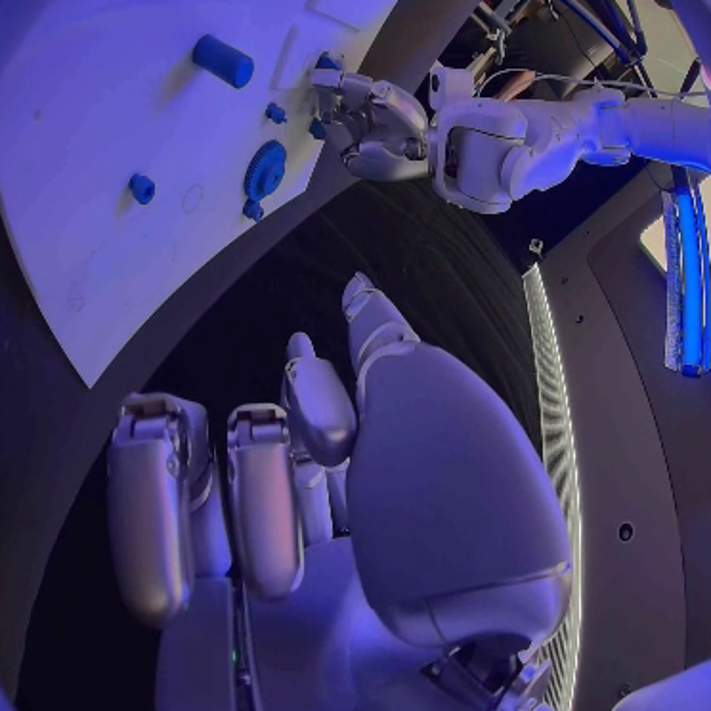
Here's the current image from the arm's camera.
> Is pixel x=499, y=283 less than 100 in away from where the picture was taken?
Yes.
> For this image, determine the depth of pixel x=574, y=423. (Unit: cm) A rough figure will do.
113 cm.
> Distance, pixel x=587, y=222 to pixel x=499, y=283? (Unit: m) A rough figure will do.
1.38 m.
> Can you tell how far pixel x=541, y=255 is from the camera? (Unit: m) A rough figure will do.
2.22 m.
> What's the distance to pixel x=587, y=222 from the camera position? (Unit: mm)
1889 mm.
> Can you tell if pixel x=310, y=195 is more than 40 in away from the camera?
No.
